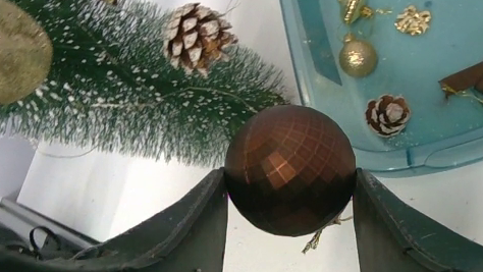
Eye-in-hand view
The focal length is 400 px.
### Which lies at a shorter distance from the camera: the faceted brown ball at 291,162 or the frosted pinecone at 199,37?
the faceted brown ball

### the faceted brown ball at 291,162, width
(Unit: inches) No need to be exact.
2 in

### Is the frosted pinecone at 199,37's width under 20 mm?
nope

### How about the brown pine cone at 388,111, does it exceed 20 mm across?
yep

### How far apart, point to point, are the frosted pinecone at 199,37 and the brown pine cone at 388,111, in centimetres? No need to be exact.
21 cm

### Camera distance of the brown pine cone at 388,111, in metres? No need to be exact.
0.35 m

